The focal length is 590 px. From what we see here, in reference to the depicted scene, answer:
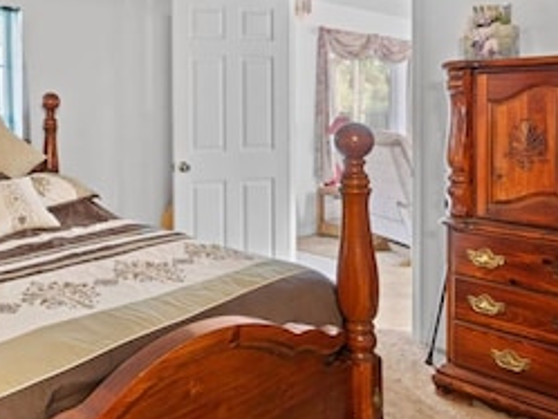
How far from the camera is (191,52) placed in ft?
11.8

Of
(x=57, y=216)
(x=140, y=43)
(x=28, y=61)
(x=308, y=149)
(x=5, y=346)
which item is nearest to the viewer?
(x=5, y=346)

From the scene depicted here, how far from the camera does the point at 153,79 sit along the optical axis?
4.16 m

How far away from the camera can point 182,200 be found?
12.2 ft

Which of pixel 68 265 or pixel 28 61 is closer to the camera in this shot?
pixel 68 265

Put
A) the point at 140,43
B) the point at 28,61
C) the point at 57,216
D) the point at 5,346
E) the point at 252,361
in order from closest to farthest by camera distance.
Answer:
the point at 5,346 → the point at 252,361 → the point at 57,216 → the point at 28,61 → the point at 140,43

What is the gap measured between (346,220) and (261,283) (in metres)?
0.34

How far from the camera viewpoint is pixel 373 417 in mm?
2172

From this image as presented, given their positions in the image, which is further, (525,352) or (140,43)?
(140,43)

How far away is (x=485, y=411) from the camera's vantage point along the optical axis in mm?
2992

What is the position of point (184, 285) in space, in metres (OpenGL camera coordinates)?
(-0.30, -0.23, -1.86)

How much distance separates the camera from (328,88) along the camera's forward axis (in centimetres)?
665

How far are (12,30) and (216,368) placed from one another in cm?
266

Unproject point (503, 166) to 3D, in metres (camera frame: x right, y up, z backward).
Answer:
(0.89, 0.21, -2.86)

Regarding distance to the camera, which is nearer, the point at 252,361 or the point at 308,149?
the point at 252,361

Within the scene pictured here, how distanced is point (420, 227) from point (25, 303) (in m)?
2.47

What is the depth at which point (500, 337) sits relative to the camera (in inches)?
115

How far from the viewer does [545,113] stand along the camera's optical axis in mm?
2731

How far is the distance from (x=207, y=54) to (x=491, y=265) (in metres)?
1.90

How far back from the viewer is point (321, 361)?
6.44 feet

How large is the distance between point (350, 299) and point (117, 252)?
2.61 ft

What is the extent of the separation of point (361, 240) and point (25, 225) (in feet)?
4.36

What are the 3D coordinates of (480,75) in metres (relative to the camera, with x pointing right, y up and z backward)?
(0.83, 0.61, -2.86)
